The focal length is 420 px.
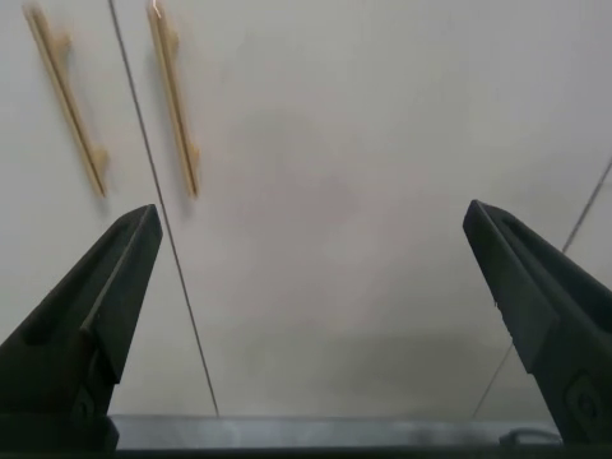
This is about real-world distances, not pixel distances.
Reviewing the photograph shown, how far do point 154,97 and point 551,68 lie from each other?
0.297m

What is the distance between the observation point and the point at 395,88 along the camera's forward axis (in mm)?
317

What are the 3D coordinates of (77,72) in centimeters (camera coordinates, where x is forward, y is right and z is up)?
(30.2, -17.3, 11.9)

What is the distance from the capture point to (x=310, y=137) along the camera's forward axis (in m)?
0.341

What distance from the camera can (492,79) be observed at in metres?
0.314

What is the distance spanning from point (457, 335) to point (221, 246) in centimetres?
30.6

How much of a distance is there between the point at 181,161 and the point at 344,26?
158mm

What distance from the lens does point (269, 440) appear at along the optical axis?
733 mm

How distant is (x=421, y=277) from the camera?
0.446 meters

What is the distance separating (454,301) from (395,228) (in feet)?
0.429

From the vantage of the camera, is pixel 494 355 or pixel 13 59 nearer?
pixel 13 59

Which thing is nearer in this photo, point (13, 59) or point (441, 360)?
point (13, 59)

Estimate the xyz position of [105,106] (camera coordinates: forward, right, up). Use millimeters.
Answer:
(320, -160, 98)

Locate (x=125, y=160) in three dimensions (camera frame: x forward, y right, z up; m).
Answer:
(0.351, -0.157, 0.060)

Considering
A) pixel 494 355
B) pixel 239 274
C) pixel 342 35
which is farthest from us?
pixel 494 355

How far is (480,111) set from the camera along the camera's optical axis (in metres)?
0.330

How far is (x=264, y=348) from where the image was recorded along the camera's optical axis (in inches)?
20.71

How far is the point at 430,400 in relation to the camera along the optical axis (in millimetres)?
608

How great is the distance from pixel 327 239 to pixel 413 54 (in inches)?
7.21

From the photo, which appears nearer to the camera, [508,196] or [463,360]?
[508,196]

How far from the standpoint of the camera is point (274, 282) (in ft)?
1.472

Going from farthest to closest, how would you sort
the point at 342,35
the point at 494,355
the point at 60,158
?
the point at 494,355 > the point at 60,158 > the point at 342,35

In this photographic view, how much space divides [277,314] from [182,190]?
0.191m
